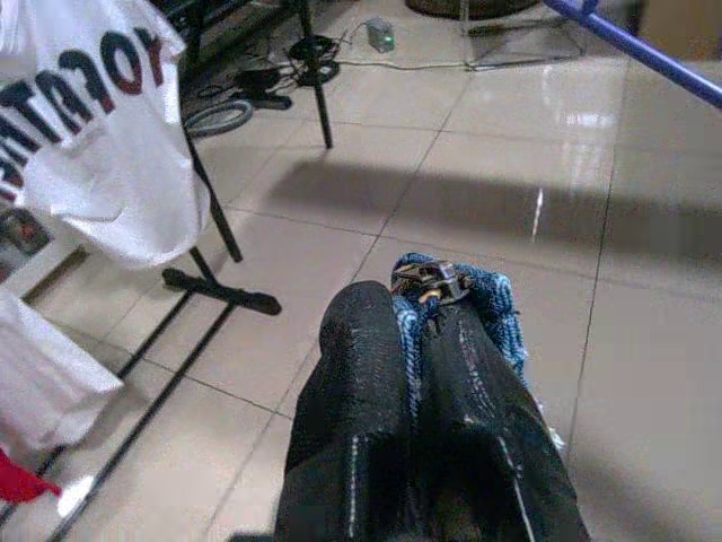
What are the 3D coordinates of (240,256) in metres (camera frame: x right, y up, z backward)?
(-0.315, 0.043, -1.211)

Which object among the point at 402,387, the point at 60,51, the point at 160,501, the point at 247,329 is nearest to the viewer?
the point at 402,387

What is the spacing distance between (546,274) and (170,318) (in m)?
0.89

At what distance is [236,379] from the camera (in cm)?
97.8

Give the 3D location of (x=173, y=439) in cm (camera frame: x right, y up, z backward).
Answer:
(-37.4, -33.5, -91.6)

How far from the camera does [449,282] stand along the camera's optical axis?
0.09m

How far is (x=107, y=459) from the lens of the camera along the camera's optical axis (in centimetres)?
90.9

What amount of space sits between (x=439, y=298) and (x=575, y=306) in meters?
0.98

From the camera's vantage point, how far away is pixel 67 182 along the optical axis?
0.78 metres

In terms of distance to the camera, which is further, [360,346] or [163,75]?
[163,75]

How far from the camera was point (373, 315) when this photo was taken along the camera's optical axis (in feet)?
0.24

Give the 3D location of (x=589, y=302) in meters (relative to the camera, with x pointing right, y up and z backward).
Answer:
(0.488, -0.061, -0.960)

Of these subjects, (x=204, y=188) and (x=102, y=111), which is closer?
(x=102, y=111)

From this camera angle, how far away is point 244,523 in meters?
0.80

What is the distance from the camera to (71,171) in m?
0.77

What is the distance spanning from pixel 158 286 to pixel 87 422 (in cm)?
43.7

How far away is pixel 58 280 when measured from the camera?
1285 mm

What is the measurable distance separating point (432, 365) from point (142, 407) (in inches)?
41.38

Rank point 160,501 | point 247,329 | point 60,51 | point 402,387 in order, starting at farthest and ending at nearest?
point 247,329 > point 160,501 > point 60,51 > point 402,387

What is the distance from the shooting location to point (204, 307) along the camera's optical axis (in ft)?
3.69

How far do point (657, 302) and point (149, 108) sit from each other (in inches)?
41.07

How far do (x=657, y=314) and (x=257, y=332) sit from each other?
85.4 cm

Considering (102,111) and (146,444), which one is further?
(146,444)
